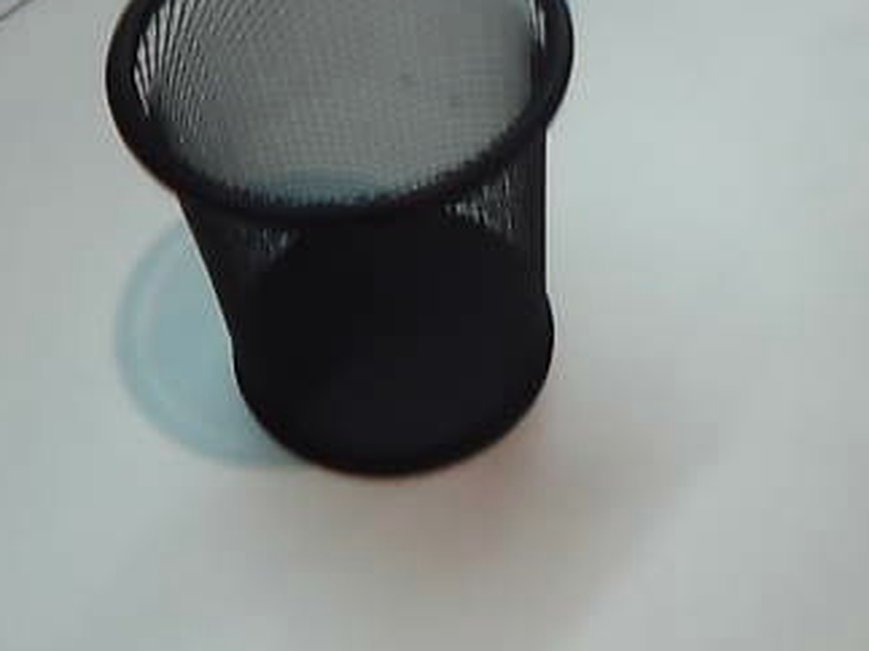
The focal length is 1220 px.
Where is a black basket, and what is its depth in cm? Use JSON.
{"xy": [337, 76], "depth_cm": 28.6}
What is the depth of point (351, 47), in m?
0.28
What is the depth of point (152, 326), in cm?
32.6
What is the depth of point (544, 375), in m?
0.31
